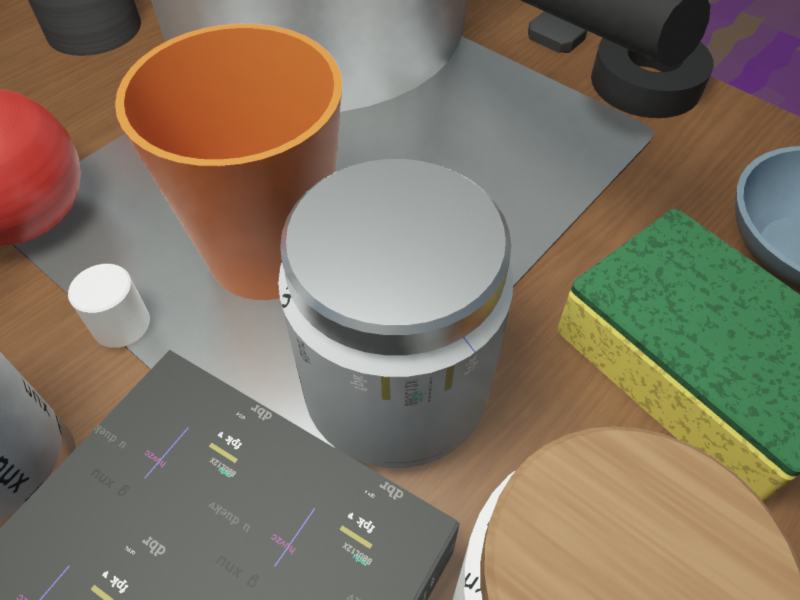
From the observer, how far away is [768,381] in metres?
0.251

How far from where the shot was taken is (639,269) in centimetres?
28.1

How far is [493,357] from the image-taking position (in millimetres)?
230

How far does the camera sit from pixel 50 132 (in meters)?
0.306

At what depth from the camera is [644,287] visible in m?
0.276

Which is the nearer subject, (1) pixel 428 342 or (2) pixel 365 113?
(1) pixel 428 342

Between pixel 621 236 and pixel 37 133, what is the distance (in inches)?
10.88

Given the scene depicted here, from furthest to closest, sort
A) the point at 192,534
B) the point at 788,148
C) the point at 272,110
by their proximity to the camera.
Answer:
1. the point at 788,148
2. the point at 272,110
3. the point at 192,534

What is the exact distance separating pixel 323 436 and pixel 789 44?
1676 mm

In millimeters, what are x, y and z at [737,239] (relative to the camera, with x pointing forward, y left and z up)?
(340, -168, 30)

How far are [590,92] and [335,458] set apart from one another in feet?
0.933

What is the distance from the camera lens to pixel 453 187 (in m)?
0.221

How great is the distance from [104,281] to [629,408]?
0.741 feet

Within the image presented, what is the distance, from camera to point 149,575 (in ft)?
0.687

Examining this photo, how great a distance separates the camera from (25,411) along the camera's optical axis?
0.234 metres

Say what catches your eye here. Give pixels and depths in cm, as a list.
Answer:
- cylinder (109, 305): 27.7 cm
- plug (555, 33): 42.6 cm

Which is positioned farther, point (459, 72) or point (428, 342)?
point (459, 72)

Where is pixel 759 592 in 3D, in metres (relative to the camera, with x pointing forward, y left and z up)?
(0.152, -0.080, -0.065)
